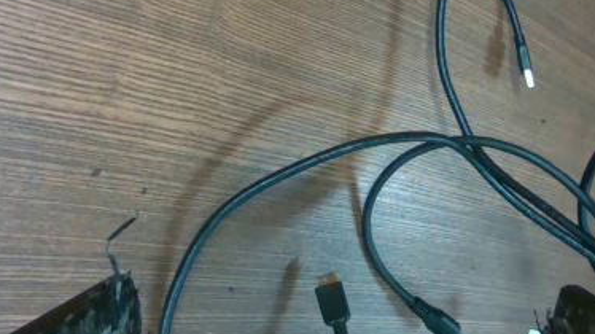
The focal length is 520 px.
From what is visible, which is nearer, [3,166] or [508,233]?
[3,166]

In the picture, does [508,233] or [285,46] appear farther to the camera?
[508,233]

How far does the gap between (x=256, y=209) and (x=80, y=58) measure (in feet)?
0.375

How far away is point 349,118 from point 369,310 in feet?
0.410

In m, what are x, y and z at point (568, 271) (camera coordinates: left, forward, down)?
(-0.241, 0.442, 0.093)

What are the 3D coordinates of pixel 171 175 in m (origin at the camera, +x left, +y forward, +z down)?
(0.061, 0.260, 0.004)

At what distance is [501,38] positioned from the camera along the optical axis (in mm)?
361

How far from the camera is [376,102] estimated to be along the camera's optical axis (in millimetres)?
313

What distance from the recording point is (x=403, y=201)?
1.099ft

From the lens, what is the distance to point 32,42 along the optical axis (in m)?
0.223

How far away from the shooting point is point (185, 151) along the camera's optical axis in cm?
26.2

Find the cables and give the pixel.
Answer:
(479,161)

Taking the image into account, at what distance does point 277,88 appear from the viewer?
0.919 feet

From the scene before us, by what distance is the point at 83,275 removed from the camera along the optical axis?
248 mm

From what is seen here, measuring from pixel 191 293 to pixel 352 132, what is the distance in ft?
0.409

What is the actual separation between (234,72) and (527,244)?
28.2 centimetres

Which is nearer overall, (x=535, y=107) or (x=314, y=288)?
(x=314, y=288)

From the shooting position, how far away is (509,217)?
391 mm
